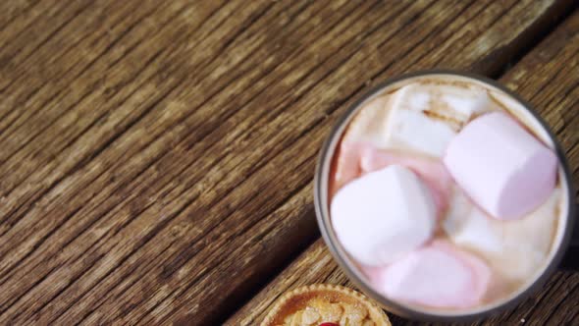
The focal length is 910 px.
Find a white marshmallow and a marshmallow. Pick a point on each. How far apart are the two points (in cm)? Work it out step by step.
White marshmallow: at (504, 236), depth ≈ 28.6 cm
Marshmallow: at (434, 277), depth ≈ 28.5 cm
Gap in the image plane ≈ 2.6 cm
Depth gap = 28.6 - 28.5 = 0.1 cm
Total distance = √(gap in the image plane² + depth gap²) = √(2.6² + 0.1²) = 2.6 cm
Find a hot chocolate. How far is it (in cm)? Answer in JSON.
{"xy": [447, 194], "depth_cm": 29.3}
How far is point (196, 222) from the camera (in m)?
0.367
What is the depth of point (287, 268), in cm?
36.4
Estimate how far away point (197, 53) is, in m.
0.381
